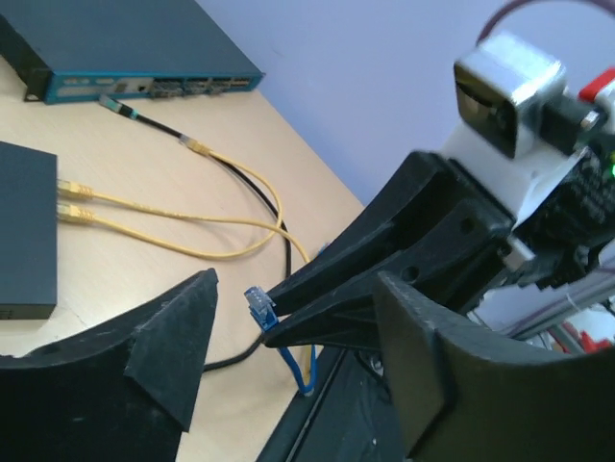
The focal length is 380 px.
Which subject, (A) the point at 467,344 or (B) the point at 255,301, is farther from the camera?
(B) the point at 255,301

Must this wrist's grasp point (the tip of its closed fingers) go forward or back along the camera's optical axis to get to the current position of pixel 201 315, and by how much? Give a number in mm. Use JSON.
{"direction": "back", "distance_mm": 21}

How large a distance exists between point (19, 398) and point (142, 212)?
0.391 meters

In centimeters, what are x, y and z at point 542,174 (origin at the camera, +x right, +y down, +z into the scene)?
(10.2, -2.7, 16.4)

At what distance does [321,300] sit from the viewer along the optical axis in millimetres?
189

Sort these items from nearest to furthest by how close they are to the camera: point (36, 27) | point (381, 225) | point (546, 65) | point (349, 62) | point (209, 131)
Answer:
point (546, 65) < point (381, 225) < point (36, 27) < point (209, 131) < point (349, 62)

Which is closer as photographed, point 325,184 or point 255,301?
point 255,301

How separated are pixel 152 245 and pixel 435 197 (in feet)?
1.001

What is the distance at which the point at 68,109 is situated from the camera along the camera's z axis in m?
0.426

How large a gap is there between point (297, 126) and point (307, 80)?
98 millimetres

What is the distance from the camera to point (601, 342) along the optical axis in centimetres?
133.6

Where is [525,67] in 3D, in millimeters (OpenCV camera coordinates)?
(86, -68, 149)

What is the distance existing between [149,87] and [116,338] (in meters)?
0.524

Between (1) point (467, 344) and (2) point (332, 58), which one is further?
(2) point (332, 58)

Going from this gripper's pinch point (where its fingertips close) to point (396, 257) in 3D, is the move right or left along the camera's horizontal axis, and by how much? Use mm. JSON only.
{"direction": "right", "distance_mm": 48}

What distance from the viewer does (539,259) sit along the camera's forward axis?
0.236 m

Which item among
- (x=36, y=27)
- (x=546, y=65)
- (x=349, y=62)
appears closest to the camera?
(x=546, y=65)

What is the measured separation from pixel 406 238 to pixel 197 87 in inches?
20.55

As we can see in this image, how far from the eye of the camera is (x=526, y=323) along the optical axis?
780 millimetres

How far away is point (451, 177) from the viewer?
18.9cm

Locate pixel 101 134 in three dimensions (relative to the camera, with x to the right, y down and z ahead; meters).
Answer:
(-0.244, -0.119, 0.436)

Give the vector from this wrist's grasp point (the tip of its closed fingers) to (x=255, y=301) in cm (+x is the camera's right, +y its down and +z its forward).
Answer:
(-2.1, 1.5, 3.1)

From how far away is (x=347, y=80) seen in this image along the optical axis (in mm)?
758

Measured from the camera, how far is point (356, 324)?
0.203 meters

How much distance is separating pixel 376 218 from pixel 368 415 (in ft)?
1.104

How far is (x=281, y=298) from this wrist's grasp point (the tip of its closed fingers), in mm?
52

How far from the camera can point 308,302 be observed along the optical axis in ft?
0.686
